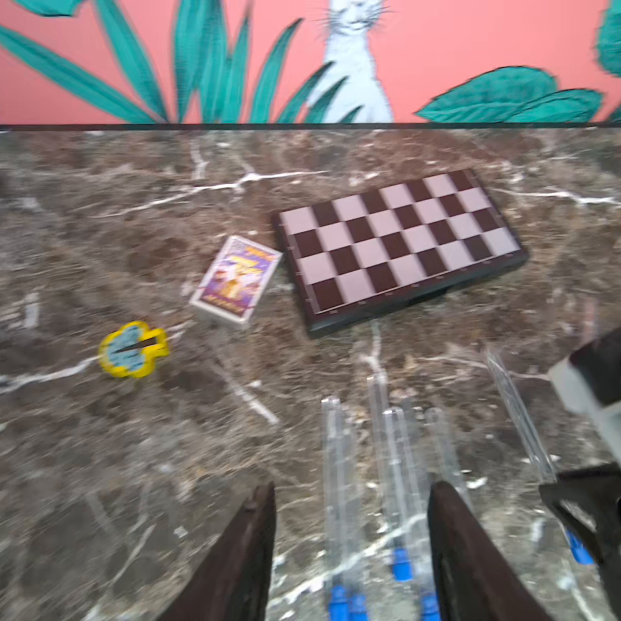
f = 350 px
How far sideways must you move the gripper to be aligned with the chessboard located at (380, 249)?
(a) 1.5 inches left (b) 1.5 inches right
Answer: (b)
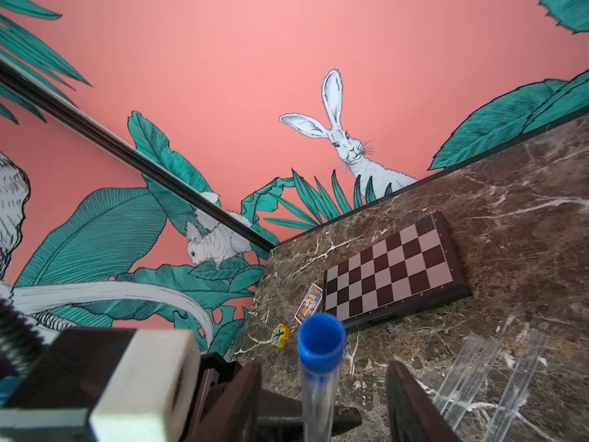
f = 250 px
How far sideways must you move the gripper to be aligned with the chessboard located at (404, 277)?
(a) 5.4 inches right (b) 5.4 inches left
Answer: (a)
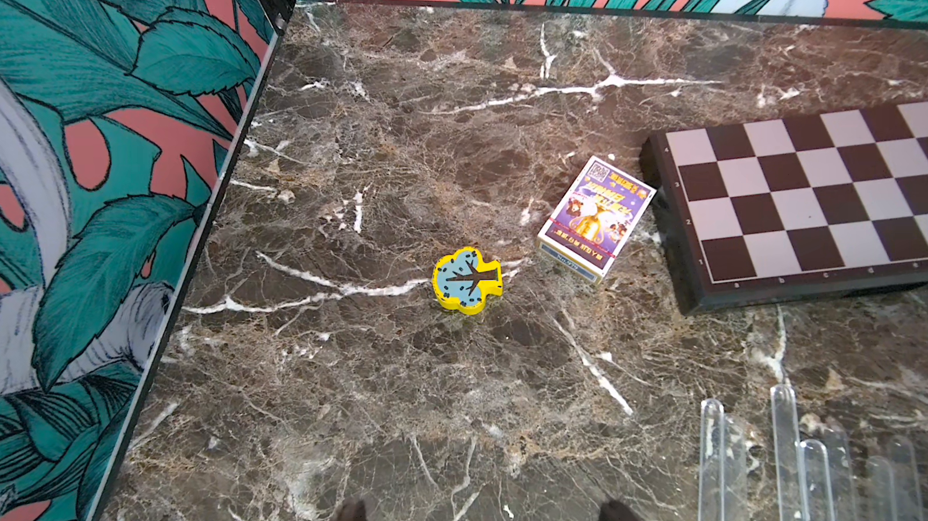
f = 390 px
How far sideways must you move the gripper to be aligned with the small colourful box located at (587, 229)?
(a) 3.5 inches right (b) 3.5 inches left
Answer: (a)
